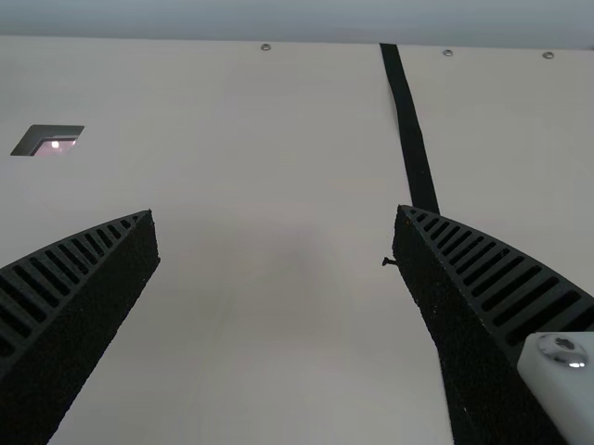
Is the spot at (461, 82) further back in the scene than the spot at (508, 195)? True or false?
true
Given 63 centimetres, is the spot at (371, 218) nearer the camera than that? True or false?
true
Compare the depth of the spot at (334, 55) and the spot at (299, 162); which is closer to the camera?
the spot at (299, 162)
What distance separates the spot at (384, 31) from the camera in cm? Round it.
54 centimetres
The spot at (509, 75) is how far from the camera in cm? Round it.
47 centimetres
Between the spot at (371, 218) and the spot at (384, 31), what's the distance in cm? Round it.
35 centimetres
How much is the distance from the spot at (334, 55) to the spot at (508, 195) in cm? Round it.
30 centimetres
